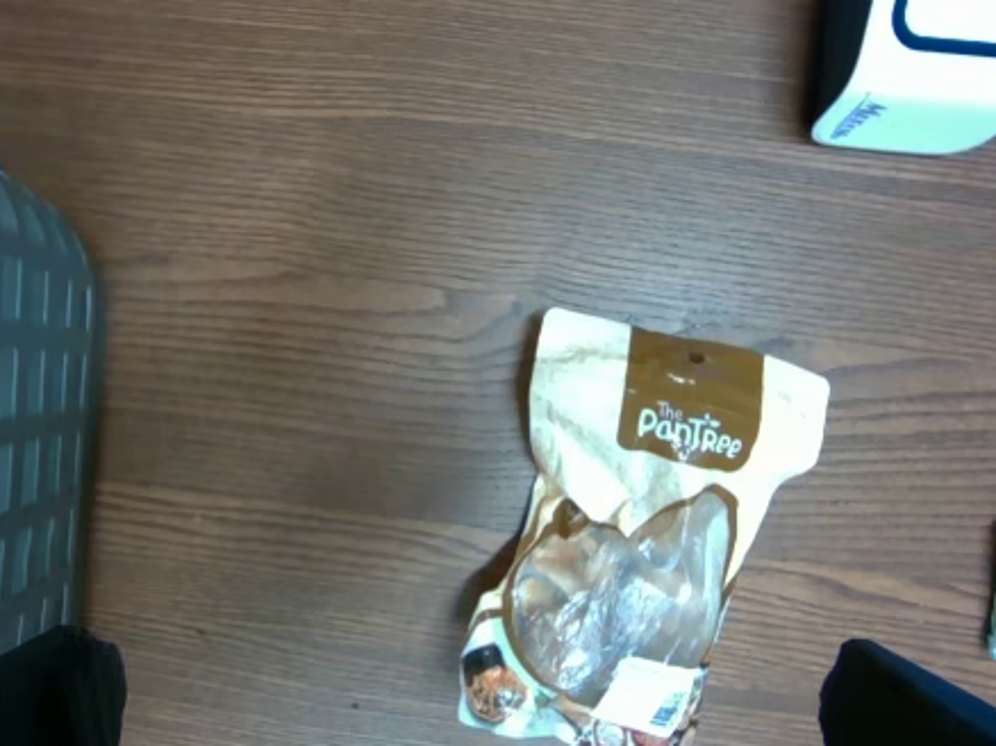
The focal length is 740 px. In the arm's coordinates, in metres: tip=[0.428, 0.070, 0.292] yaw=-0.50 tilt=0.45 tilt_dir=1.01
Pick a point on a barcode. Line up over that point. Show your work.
Barcode: at (669, 708)
Spot straight below the gripper: (445, 469)
Error right in the image ~ 0.113 m
Error up in the image ~ -0.118 m
Image right, in the arm's axes = (cos(yaw), sin(yaw)) = (cos(-0.50), sin(-0.50)) = (0.878, -0.479)
Image up, in the arm's axes = (-sin(yaw), cos(yaw)) = (0.479, 0.878)
Move = error right * image right + error up * image up = 0.113 * (0.878, -0.479) + (-0.118) * (0.479, 0.878) = (0.043, -0.158) m
Goal = tip + move = (0.428, 0.070) + (0.043, -0.158) = (0.471, -0.088) m
Length of the move = sqrt(0.043**2 + (-0.158)**2) = 0.164 m
Already lined up (within 0.02 m)? 0.164 >= 0.02, so no
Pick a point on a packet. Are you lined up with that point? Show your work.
Packet: at (674, 419)
Spot straight below the gripper: (445, 469)
Error right in the image ~ 0.109 m
Error up in the image ~ 0.029 m
Image right, in the arm's axes = (cos(yaw), sin(yaw)) = (cos(-0.50), sin(-0.50)) = (0.878, -0.479)
Image up, in the arm's axes = (-sin(yaw), cos(yaw)) = (0.479, 0.878)
Move = error right * image right + error up * image up = 0.109 * (0.878, -0.479) + 0.029 * (0.479, 0.878) = (0.110, -0.027) m
Goal = tip + move = (0.428, 0.070) + (0.110, -0.027) = (0.538, 0.043) m
Length of the move = sqrt(0.110**2 + (-0.027)**2) = 0.113 m
Lined up (within 0.02 m)? 0.113 >= 0.02, so no
